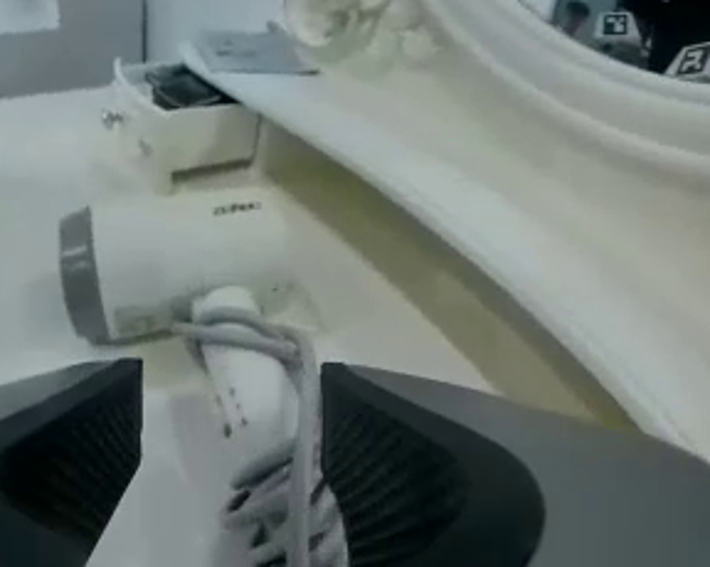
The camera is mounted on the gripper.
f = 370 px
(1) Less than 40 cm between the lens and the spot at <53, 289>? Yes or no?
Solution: yes
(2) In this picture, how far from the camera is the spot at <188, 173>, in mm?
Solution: about 291 mm
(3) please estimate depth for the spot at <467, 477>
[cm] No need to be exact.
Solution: about 6 cm
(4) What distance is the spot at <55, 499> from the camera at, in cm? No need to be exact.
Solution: about 6 cm
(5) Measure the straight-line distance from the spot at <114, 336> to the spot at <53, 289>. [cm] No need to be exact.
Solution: about 8 cm
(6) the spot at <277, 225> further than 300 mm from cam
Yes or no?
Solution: no
